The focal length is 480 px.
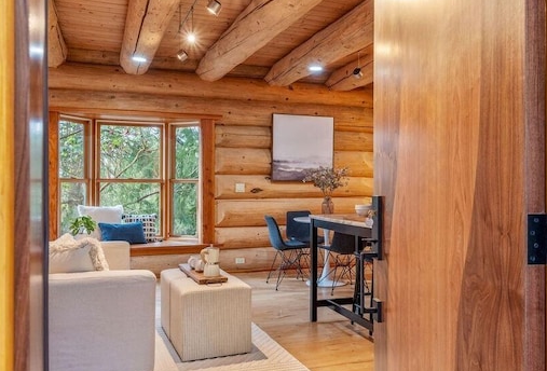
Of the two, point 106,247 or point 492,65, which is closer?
point 492,65

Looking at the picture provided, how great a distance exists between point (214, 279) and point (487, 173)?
101 inches

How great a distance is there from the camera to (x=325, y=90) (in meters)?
6.84

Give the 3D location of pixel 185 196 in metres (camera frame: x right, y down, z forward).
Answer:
(-1.19, 0.15, 6.56)

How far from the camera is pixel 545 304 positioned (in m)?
1.02

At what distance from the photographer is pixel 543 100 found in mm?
1028

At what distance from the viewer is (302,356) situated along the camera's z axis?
3380 millimetres

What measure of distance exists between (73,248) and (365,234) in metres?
1.97

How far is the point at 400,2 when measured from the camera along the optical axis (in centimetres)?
150

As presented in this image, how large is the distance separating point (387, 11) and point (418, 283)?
89cm

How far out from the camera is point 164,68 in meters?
6.15

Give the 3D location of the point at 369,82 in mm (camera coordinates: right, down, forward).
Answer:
(1324, -1419, 6540)

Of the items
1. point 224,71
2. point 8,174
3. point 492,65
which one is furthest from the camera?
point 224,71

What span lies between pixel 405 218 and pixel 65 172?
5448mm

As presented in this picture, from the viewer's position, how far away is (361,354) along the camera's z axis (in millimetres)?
3398

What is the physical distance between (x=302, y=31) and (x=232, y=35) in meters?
0.88

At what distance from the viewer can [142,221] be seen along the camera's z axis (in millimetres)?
6315

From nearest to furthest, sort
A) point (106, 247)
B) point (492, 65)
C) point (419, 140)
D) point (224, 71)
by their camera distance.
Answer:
point (492, 65)
point (419, 140)
point (106, 247)
point (224, 71)

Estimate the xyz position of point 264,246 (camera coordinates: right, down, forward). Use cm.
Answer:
(-12, 84, 663)

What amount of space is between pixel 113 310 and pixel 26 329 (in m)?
2.31

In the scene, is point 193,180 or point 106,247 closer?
point 106,247

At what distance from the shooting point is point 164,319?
3.92m
